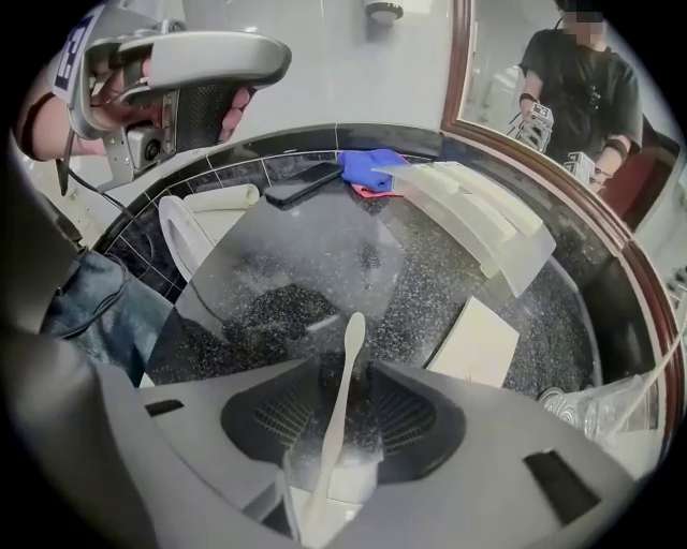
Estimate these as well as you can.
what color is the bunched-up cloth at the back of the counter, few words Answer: Blue, with some red/pink underneath
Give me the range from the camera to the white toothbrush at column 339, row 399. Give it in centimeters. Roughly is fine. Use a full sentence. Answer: The estimated depth of the white toothbrush at column 339, row 399 from the camera is 10 centimetres.
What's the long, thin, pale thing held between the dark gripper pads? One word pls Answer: Toothbrush
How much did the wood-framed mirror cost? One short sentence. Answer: Can't tell the mirror's price from a photo.
